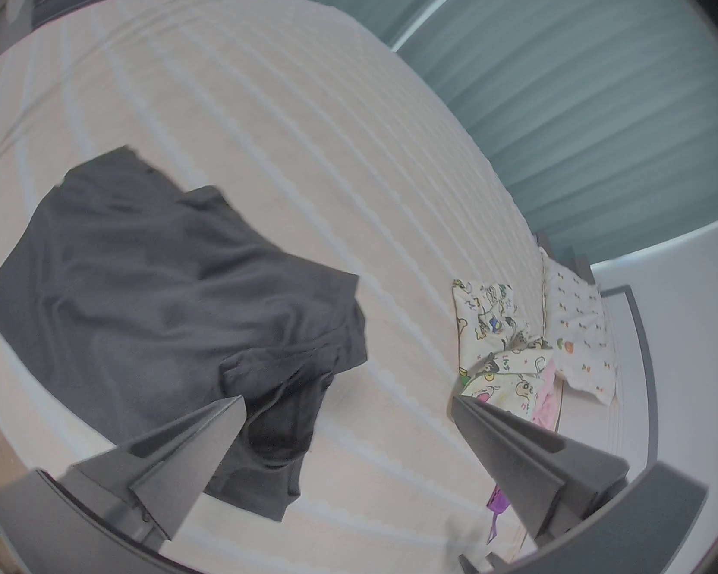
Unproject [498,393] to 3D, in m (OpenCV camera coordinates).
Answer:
(0.235, 0.177, 0.319)

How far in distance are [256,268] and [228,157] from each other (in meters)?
0.137

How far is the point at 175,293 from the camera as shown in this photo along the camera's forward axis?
0.132 meters

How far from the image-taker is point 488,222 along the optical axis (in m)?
0.589

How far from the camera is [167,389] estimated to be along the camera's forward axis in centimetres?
11.4

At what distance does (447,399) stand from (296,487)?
0.234 meters

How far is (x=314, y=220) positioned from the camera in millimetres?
241

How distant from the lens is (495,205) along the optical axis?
2.305 feet

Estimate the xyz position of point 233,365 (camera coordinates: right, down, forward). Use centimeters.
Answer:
(-8.3, 5.2, 13.1)

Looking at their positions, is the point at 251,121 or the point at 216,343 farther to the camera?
the point at 251,121

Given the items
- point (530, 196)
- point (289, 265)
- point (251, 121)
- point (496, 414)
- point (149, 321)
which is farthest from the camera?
point (530, 196)

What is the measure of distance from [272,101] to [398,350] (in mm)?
381

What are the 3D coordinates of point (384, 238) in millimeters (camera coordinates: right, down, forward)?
(35, -66, 299)

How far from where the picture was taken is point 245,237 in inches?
7.09

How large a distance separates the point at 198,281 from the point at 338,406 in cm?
16.8

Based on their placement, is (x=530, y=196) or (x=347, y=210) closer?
(x=347, y=210)

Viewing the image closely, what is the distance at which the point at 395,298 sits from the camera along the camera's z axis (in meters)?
0.281

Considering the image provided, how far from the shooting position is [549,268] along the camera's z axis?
36.25 inches

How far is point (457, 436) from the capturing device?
292mm

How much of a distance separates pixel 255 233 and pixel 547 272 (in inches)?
49.33

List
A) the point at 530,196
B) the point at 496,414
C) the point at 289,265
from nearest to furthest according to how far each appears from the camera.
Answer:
1. the point at 496,414
2. the point at 289,265
3. the point at 530,196

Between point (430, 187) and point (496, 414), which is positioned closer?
point (496, 414)

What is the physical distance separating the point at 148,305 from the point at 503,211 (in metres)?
0.981
